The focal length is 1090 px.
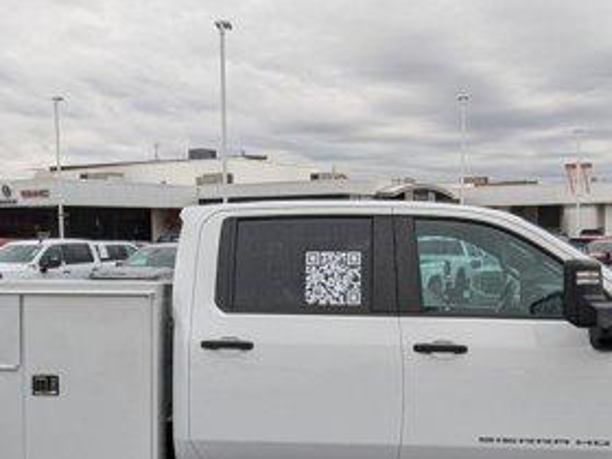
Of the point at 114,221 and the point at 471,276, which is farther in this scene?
the point at 114,221

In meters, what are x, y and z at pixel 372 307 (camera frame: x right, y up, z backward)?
(0.35, -0.41, -5.72)

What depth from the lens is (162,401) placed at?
5838mm

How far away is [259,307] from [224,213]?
23.5 inches

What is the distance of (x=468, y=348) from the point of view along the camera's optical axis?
5.57 metres

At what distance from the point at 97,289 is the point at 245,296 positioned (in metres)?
0.81

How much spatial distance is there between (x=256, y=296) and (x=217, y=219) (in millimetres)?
506

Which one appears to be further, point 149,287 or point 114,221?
point 114,221

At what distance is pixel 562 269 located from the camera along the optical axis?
5646 millimetres

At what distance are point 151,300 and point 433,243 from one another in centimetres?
153

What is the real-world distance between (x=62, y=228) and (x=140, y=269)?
128 ft

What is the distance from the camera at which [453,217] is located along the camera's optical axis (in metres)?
5.82

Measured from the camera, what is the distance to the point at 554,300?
18.5 feet

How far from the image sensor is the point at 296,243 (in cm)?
590

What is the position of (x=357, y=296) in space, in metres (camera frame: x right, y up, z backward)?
(0.27, -0.35, -5.75)

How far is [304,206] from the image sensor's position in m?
6.00

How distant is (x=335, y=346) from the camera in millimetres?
5625

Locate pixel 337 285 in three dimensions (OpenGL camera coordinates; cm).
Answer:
(17, -30, -578)

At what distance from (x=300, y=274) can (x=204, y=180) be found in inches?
2748

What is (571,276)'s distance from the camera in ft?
17.6
